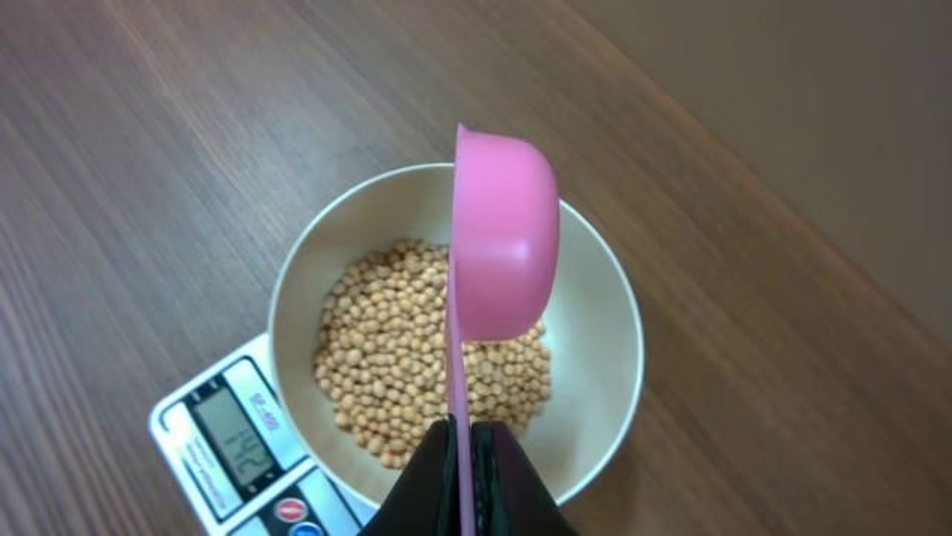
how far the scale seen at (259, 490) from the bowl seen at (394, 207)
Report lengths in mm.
162 millimeters
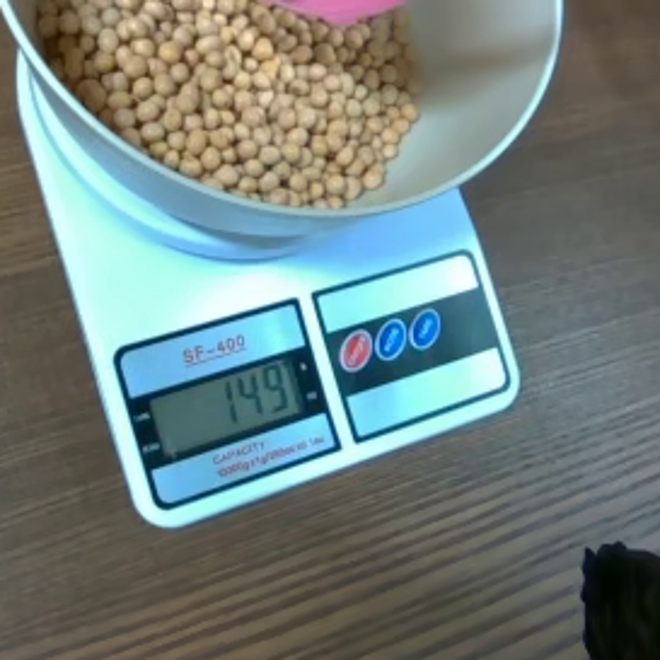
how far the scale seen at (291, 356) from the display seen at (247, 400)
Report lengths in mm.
22 millimeters
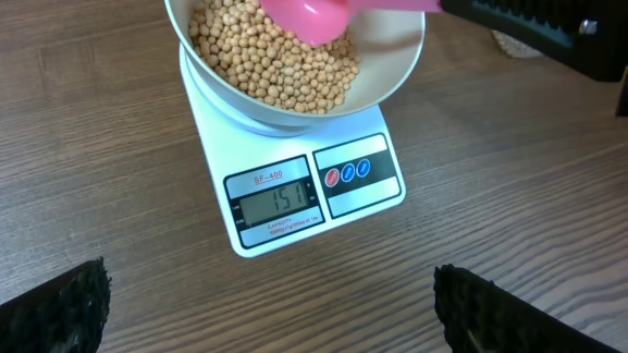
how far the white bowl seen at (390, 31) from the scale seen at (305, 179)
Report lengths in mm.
126 millimeters
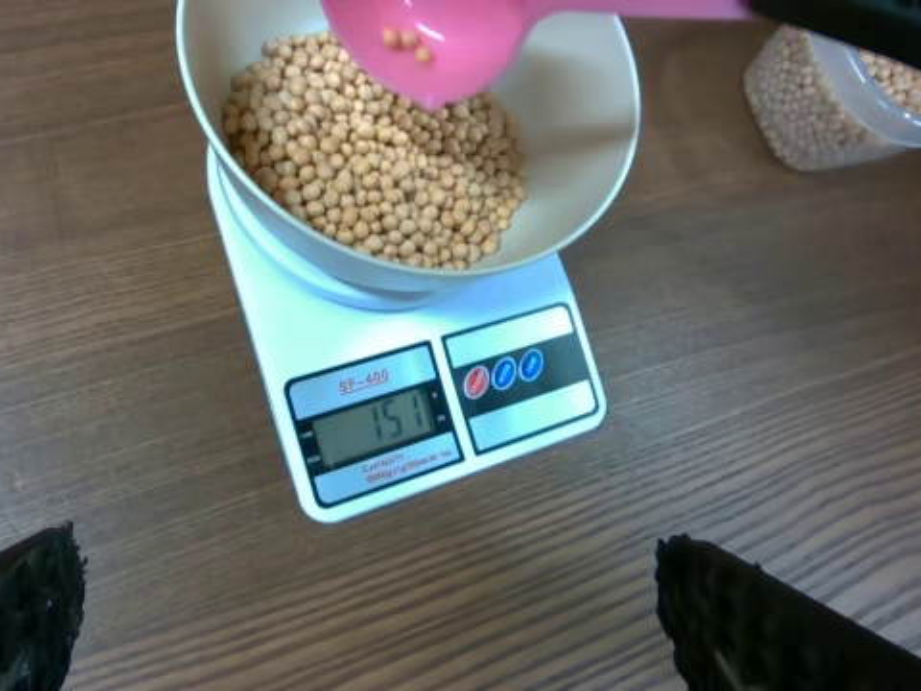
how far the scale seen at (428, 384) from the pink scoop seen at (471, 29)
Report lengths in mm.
141 millimeters
